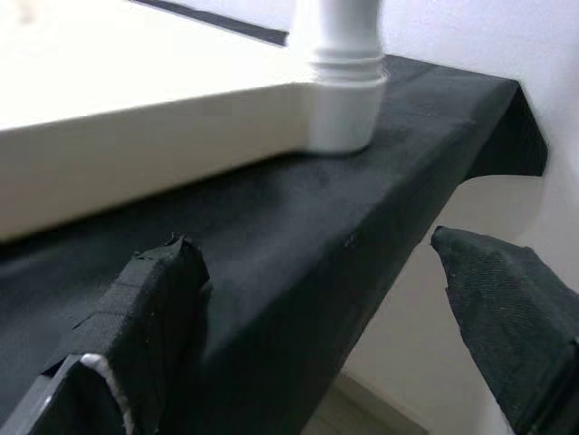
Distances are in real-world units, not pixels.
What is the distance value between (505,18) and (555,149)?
0.142 meters

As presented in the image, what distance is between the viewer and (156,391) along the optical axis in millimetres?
73

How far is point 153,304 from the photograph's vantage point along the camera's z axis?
0.238ft

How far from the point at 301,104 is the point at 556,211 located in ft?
1.211

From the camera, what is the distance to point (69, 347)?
0.060m

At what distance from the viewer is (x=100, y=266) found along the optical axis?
0.110 m

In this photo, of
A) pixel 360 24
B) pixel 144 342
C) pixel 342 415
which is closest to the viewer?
pixel 144 342

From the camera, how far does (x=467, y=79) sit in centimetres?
36.7

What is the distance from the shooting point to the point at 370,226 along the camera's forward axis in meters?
0.148

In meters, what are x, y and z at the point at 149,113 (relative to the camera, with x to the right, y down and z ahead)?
(-0.049, -0.036, 0.123)

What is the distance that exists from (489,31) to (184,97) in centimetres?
37.3

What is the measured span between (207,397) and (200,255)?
0.036 meters

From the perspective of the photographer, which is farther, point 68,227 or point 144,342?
point 68,227

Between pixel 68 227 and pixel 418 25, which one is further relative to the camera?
pixel 418 25

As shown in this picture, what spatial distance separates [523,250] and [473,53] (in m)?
0.389

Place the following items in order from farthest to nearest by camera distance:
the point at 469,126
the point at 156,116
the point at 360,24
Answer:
the point at 469,126 > the point at 360,24 > the point at 156,116

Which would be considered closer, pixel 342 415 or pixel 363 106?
pixel 363 106

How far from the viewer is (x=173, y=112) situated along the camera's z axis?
12.9cm

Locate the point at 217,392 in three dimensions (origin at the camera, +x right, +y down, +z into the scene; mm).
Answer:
(-19, 40, 87)

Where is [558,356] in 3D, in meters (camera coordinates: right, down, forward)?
(0.043, 0.022, 0.063)

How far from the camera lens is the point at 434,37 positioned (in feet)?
1.340

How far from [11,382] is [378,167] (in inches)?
6.32

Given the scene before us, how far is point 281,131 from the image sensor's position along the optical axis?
0.564ft
